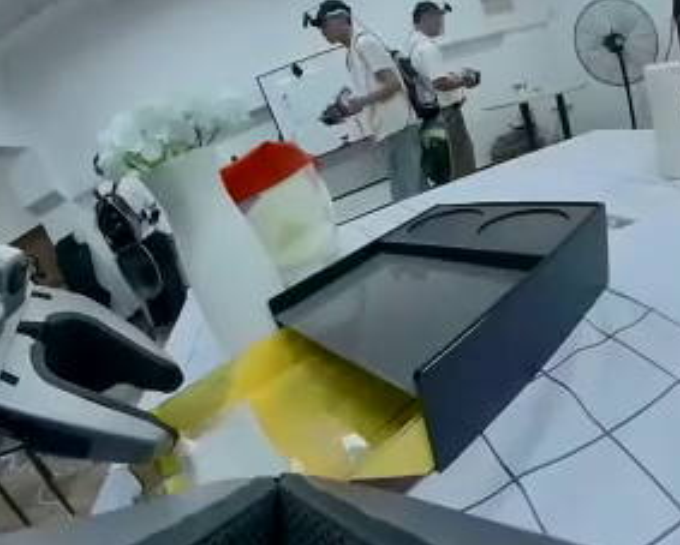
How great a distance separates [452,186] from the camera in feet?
2.78

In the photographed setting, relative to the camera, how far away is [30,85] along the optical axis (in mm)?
2621

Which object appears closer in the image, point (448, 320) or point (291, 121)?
point (448, 320)

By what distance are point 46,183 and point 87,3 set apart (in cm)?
184.5

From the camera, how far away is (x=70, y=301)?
19.3 cm

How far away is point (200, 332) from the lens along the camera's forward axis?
21.46 inches

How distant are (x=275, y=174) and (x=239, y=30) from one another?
3.41 meters

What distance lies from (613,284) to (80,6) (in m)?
4.38

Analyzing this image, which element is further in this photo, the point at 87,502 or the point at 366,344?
the point at 87,502

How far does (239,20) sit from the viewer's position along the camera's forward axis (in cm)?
295.0

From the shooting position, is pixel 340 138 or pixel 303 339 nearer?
pixel 303 339

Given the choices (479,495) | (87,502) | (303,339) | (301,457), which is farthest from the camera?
(87,502)

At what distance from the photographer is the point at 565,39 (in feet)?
11.28

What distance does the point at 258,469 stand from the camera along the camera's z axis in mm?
237

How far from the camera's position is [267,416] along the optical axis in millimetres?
298

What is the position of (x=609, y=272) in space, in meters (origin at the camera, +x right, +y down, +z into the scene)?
(0.271, -0.003, 0.331)

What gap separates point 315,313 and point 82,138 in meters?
3.78

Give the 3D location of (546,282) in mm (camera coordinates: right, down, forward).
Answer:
(145, 5, 242)

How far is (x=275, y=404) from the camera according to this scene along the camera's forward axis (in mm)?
310

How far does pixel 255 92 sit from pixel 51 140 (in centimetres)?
208.3

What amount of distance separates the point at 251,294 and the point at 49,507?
1881 millimetres

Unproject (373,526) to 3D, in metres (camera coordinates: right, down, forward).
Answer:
(0.008, 0.053, 0.066)

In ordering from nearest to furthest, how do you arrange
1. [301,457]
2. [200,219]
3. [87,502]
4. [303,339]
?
[301,457] → [200,219] → [303,339] → [87,502]
